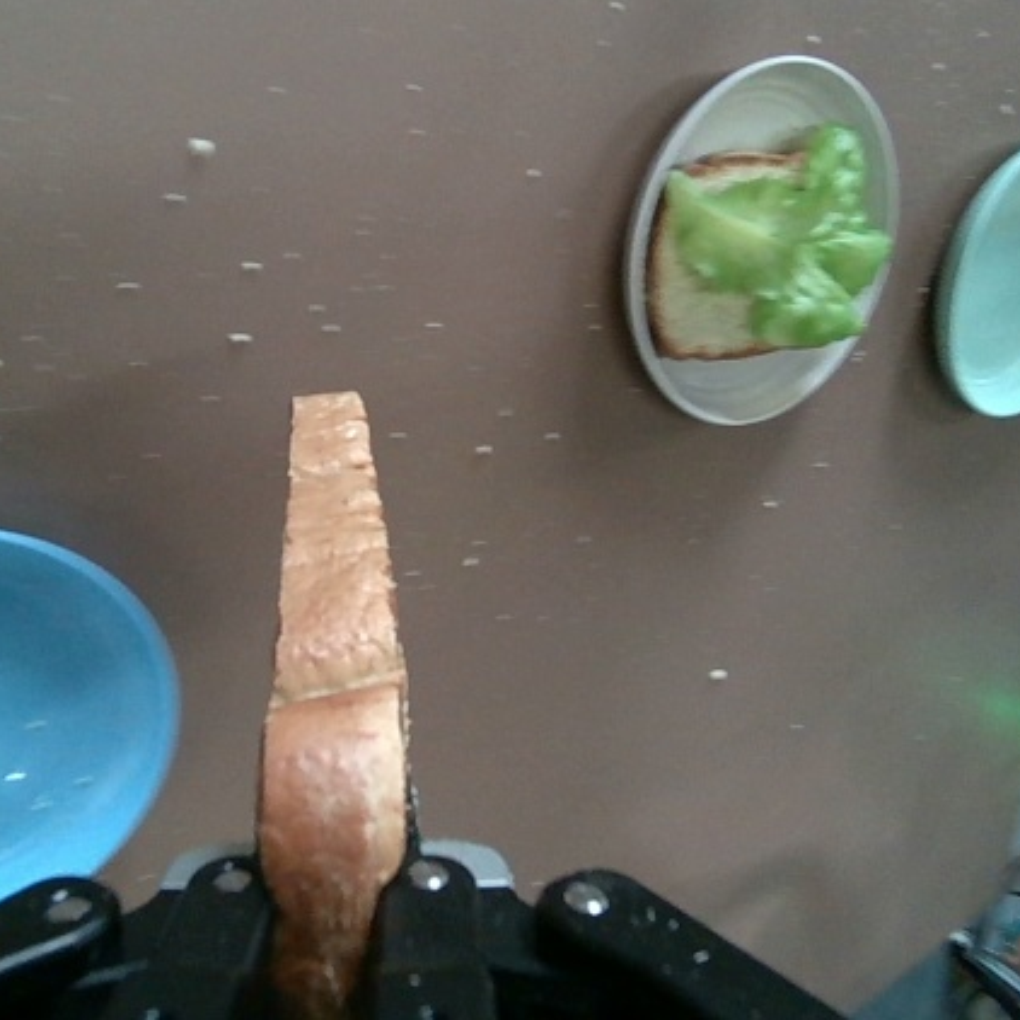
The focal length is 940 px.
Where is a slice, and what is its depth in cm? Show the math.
Position in the image: (337, 723)
Endpoints: (271, 705), (404, 705)
Apparent size = 404 − 271 = 133 px
Actual size ≈ 1.8 cm
Depth = focal length × actual size / apparent size = 940 × 1.8 / 133 = 12.7 cm
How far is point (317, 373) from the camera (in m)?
0.429
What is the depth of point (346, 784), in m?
0.117
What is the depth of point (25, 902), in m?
0.110
